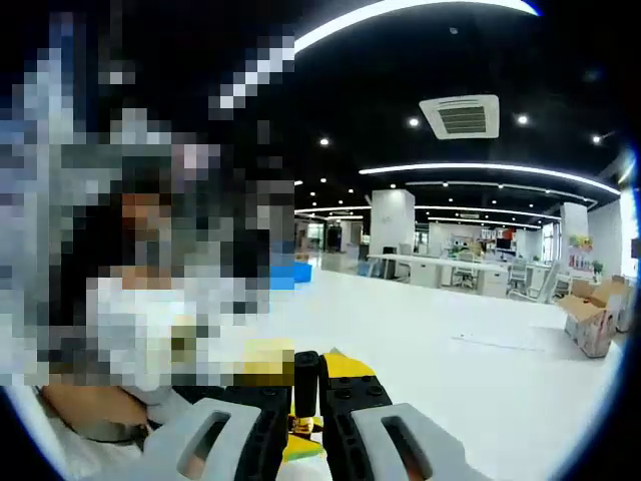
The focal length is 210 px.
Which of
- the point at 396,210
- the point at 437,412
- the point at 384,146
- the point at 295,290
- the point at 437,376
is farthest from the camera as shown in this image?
the point at 396,210

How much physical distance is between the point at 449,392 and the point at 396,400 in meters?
0.094

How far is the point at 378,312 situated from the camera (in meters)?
0.629

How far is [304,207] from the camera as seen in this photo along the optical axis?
523.0cm

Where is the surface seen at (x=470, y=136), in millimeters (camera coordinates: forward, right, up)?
(1794, 2041, 1470)

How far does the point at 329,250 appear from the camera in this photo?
17.989ft

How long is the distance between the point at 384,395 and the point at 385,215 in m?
5.820

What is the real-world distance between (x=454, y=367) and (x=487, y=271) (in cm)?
285.9

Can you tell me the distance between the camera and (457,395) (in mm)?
207

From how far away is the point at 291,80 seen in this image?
185.1cm

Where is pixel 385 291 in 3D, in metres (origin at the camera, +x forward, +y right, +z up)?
(0.910, 0.345, -0.176)

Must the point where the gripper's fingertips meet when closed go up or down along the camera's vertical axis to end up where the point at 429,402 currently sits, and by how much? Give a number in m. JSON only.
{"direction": "down", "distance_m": 0.159}

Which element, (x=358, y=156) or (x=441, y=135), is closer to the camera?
(x=441, y=135)

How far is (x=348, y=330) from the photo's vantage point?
492 mm

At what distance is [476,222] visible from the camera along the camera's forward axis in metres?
5.214

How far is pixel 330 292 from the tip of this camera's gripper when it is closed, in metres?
0.755

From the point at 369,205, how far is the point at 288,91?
4253 mm

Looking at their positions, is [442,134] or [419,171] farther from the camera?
[419,171]

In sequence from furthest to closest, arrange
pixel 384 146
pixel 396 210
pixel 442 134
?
1. pixel 396 210
2. pixel 384 146
3. pixel 442 134

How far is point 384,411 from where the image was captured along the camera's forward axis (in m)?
0.052

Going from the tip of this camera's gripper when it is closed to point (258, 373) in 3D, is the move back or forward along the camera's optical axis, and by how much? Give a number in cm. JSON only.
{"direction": "back", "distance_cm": 5.0}

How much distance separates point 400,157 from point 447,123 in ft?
5.861

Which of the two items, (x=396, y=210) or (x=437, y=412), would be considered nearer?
(x=437, y=412)

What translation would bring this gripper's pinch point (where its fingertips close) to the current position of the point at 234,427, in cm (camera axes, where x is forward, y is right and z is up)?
(-8.5, -3.3, 0.4)

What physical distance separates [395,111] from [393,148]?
108.8 cm

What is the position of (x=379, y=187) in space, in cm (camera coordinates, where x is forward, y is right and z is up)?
(549.7, 194.9, 180.8)

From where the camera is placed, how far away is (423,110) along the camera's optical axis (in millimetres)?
1680
